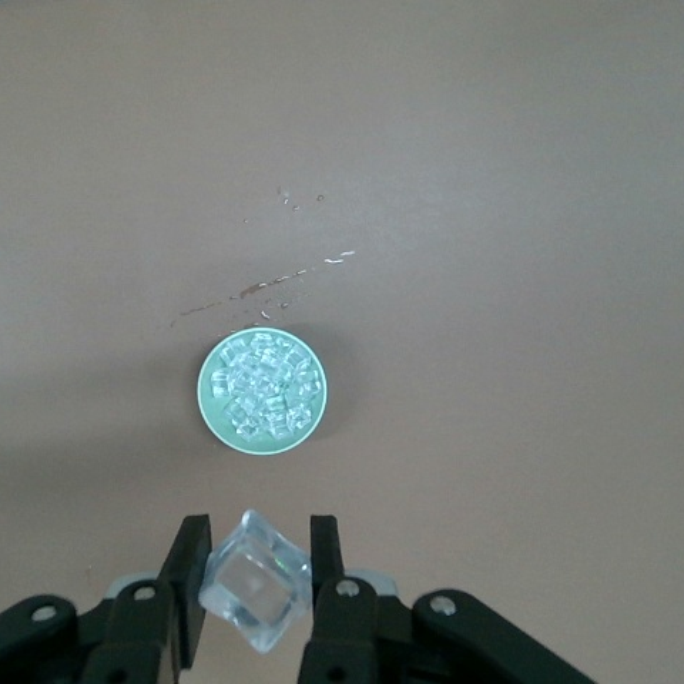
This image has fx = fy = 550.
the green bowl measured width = 13.5 cm.
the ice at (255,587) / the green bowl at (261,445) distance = 44.5 cm.
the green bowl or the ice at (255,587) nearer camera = The ice.
